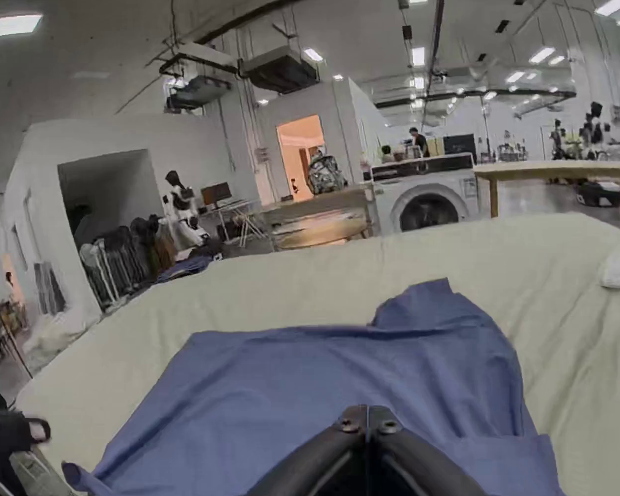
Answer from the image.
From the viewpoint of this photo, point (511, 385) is 9.6 inches away.
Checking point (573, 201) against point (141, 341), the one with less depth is point (141, 341).
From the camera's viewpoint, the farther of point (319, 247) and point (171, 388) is point (319, 247).
